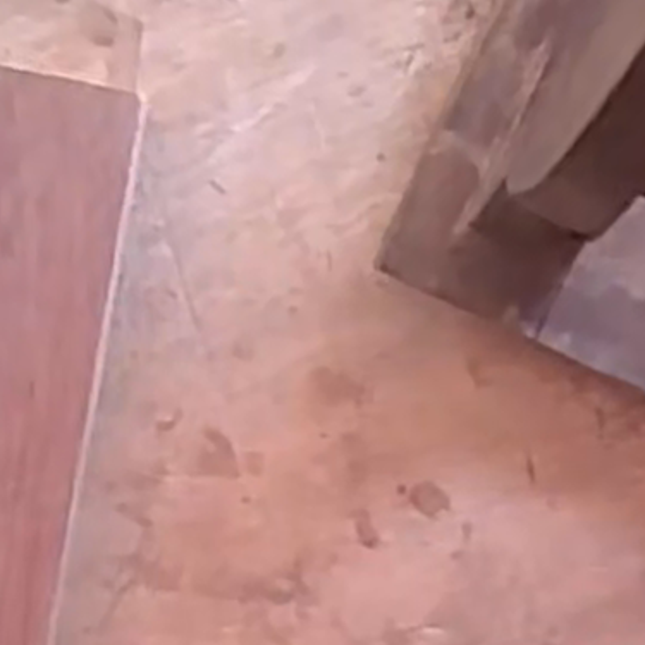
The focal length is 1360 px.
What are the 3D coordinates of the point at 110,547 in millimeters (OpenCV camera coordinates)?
(-80, 86, 510)

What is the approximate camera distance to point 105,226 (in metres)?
0.470

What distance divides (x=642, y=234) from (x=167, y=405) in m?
0.180

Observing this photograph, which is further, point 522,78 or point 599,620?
point 599,620

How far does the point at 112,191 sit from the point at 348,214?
0.089m

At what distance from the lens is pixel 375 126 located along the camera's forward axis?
19.71 inches

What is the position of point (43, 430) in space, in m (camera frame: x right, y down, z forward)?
(-0.098, 0.038, 0.472)

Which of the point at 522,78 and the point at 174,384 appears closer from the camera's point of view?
the point at 522,78

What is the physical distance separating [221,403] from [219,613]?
0.080 metres

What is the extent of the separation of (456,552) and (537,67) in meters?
0.177

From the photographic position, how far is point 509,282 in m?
0.462

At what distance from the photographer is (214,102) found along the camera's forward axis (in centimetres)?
50.0

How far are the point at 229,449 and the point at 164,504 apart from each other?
3.2 centimetres

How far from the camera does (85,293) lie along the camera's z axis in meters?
0.468

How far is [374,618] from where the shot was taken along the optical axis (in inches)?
19.99

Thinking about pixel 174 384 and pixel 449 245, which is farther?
pixel 174 384

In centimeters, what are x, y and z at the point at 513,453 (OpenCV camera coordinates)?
(7.0, 4.8, 50.2)

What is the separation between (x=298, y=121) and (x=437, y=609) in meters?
0.188

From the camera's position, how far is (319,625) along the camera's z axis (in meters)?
0.507

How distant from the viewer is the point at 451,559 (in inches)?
19.93

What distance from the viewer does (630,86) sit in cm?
31.9
